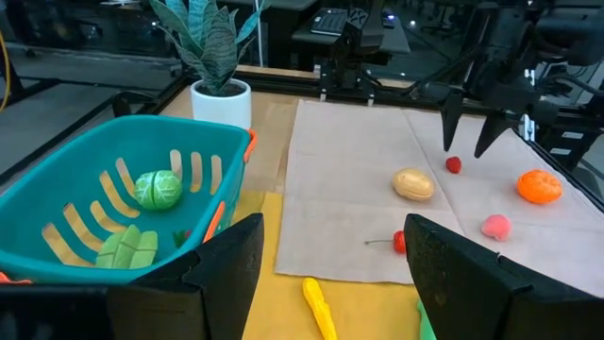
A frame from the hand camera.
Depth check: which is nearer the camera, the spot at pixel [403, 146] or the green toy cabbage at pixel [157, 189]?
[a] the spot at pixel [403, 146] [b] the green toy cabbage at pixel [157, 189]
[b] the green toy cabbage at pixel [157, 189]
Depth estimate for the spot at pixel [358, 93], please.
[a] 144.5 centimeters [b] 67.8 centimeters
[b] 67.8 centimeters
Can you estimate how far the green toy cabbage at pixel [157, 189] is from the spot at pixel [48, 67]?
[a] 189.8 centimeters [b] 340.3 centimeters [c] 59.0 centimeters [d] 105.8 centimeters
[b] 340.3 centimeters
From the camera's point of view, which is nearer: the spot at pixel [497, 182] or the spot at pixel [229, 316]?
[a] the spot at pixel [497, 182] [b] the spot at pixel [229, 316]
[b] the spot at pixel [229, 316]
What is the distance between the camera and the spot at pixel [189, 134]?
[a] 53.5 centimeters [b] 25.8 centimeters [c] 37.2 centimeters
[c] 37.2 centimeters
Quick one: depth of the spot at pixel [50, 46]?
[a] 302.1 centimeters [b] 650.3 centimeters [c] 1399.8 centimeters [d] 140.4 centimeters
[a] 302.1 centimeters
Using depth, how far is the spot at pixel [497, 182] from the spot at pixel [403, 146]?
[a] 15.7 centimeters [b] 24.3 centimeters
[a] 15.7 centimeters
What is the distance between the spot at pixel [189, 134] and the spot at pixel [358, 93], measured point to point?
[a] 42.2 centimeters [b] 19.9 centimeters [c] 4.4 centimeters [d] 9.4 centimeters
[a] 42.2 centimeters
